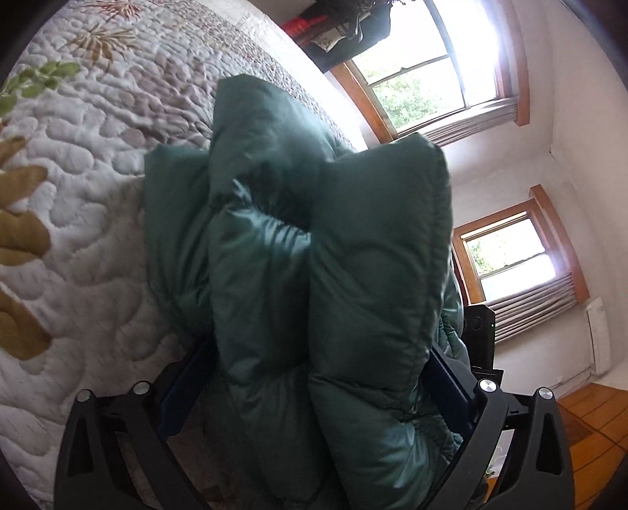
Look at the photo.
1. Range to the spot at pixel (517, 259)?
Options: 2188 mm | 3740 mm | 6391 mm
2188 mm
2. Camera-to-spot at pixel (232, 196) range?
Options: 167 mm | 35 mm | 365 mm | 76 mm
76 mm
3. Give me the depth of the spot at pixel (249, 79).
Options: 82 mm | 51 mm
82 mm
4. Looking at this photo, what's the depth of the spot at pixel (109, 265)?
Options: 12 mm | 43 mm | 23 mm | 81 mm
81 mm
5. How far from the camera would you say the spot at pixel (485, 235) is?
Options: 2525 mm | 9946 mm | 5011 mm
2525 mm
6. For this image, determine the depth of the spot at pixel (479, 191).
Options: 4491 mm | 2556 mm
2556 mm
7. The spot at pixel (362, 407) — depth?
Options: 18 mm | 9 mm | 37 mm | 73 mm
73 mm
